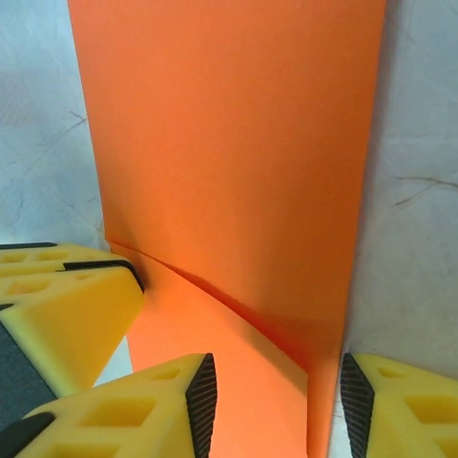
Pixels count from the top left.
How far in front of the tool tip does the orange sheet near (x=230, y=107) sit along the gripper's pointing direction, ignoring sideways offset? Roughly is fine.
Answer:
0.02 metres
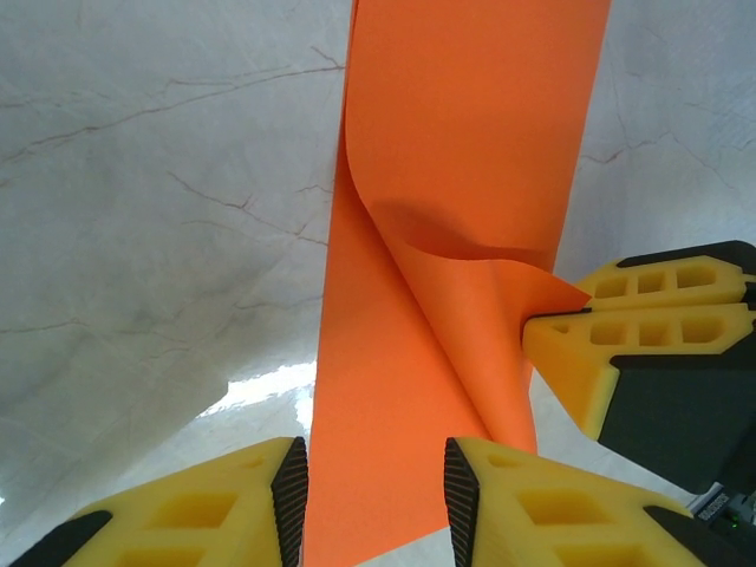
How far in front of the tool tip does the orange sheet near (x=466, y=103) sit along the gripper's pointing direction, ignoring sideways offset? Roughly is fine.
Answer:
0.07 metres
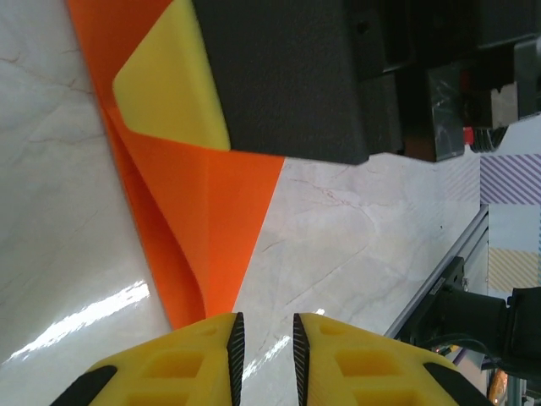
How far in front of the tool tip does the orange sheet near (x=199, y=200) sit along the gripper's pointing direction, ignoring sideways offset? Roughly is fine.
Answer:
0.06 metres
